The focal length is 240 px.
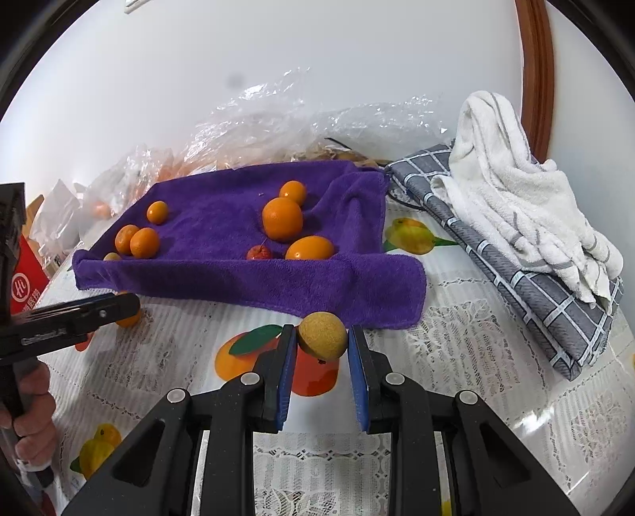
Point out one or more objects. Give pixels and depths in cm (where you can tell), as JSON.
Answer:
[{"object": "white towel", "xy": [516, 199], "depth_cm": 16.3}, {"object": "round tan fruit", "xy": [322, 335], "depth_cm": 11.3}, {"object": "red box", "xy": [24, 290]}, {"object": "grey checked cloth", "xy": [556, 310]}]

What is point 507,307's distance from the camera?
0.518ft

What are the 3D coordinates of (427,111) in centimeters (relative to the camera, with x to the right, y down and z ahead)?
(14.5, -21.9, 26.3)

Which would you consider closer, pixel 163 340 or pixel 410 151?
pixel 163 340

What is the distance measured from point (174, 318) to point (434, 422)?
197 millimetres

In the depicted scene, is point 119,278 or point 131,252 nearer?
point 119,278

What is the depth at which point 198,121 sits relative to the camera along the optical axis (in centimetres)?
36.2

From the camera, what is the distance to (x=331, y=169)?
29.9 centimetres

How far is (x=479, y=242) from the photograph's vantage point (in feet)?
0.588

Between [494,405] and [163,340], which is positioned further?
[163,340]

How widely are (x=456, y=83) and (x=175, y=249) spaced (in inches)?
20.81

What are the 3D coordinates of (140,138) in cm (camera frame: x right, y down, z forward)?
(-40.5, -29.2, 37.2)

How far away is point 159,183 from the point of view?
0.330 meters

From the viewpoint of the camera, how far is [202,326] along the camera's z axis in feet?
0.556

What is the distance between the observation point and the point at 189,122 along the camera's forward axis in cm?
36.5

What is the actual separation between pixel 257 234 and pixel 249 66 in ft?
1.092

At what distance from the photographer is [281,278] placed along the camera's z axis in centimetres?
16.2

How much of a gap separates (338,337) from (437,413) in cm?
6.1
